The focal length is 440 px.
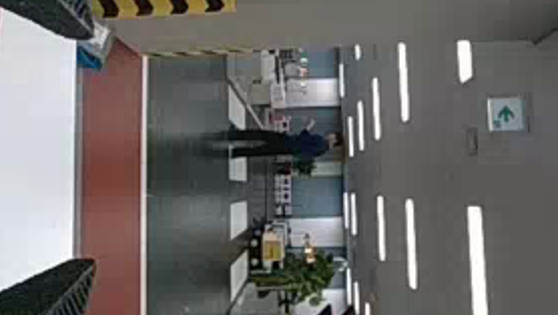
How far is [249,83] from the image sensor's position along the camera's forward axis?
27.718ft

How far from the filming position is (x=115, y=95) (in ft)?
8.79

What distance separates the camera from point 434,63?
510.8cm

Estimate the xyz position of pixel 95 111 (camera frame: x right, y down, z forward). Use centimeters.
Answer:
(-103.3, -26.0, 240.7)

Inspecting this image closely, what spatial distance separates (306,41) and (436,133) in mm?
2905

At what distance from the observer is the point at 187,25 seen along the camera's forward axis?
2508 millimetres

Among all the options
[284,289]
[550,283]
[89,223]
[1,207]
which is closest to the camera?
[1,207]

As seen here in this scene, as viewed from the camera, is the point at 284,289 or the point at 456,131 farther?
the point at 284,289

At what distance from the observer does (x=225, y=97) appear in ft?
22.71

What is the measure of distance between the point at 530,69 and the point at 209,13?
220.1 centimetres

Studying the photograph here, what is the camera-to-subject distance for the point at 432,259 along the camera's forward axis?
5.50 metres

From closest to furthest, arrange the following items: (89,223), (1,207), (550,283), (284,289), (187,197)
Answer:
(1,207), (89,223), (550,283), (187,197), (284,289)

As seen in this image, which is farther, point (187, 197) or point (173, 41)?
point (187, 197)

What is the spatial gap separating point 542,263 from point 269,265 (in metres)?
6.59

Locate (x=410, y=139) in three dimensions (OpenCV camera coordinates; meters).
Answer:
(1.899, -0.266, 6.370)

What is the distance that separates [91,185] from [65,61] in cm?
193.8

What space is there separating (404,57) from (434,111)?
1662mm

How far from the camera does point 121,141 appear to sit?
9.072 feet

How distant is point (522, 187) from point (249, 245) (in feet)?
22.24

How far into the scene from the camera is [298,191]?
12773 millimetres

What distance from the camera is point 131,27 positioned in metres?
2.52

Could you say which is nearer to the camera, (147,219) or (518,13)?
(518,13)

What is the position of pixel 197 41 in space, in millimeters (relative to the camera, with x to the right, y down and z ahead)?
(-523, -746, 2757)
